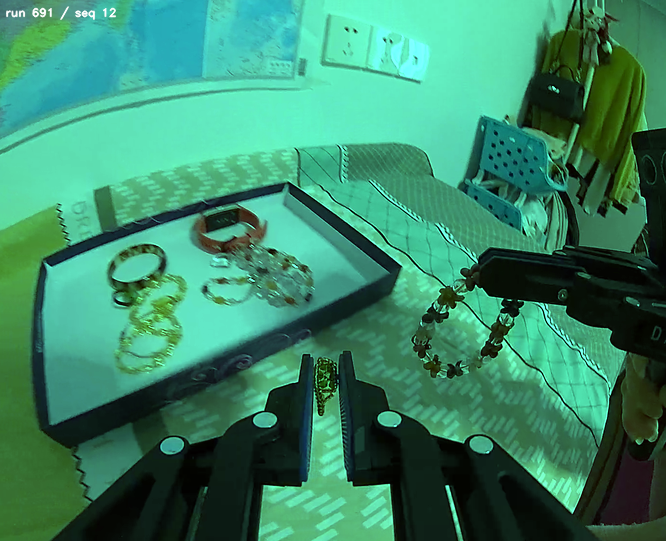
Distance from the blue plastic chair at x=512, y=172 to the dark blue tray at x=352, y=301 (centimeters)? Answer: 77.1 centimeters
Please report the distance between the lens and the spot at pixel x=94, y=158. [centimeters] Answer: 25.3 centimeters
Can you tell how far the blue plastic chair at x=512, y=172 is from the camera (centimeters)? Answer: 71.9 centimeters
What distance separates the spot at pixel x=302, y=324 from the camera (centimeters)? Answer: 20.1 centimeters
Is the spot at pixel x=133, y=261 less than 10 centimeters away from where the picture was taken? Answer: no
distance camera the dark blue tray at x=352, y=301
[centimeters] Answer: 22.9 centimeters
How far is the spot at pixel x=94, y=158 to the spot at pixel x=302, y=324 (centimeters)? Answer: 31.9 centimeters
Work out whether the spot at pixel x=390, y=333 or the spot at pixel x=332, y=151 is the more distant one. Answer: the spot at pixel x=332, y=151
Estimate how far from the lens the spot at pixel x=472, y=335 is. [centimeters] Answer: 24.6 centimeters
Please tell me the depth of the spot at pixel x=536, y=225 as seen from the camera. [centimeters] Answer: 76.1 centimeters
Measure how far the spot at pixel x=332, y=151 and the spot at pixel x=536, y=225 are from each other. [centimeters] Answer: 69.5 centimeters
